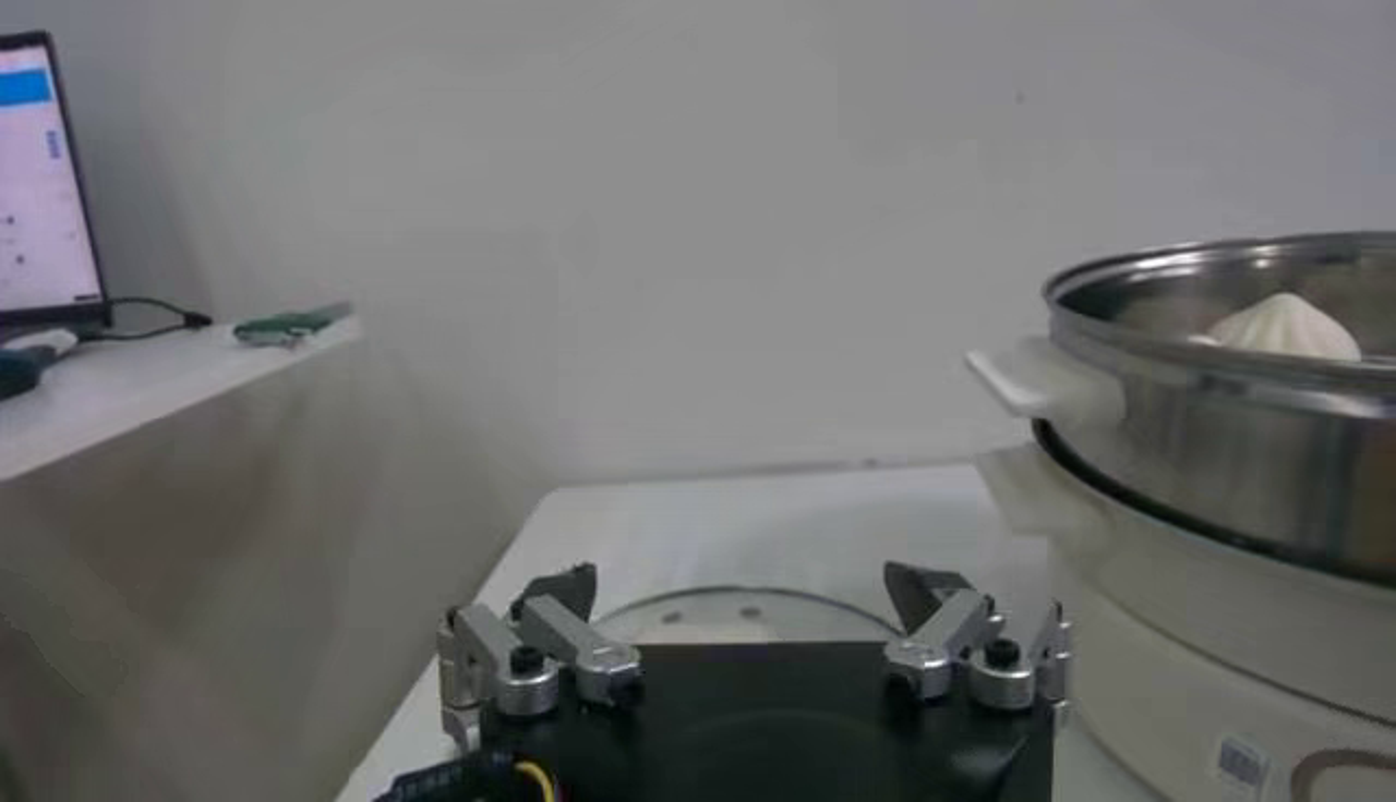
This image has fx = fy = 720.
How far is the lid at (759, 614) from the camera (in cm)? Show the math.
True size ≈ 18.2 cm
Opposite edges: (607, 616), (869, 613)
Apparent size = √((869 − 607)² + (616 − 613)²) = 262 px
Depth = focal length × true size ÷ apparent size = 720 × 18.2 ÷ 262 = 50.0 cm
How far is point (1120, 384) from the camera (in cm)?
28.8
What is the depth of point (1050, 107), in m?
0.59
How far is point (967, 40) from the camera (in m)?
0.58
